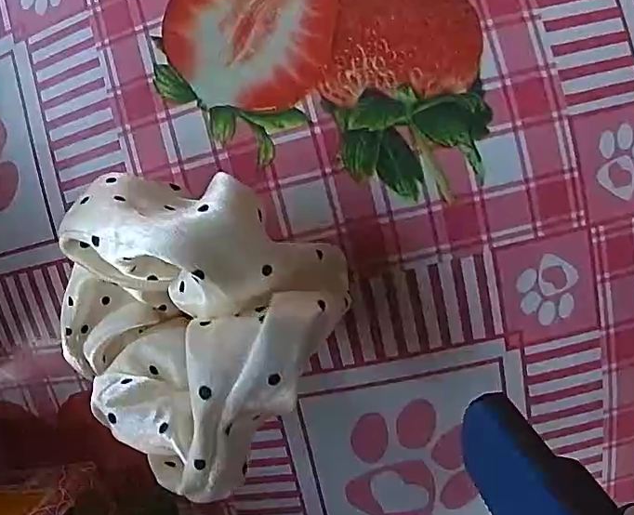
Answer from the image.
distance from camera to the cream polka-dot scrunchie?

0.112 meters

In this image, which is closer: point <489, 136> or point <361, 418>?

Point <489, 136>

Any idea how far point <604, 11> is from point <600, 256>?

0.065 meters

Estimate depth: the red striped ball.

Not found

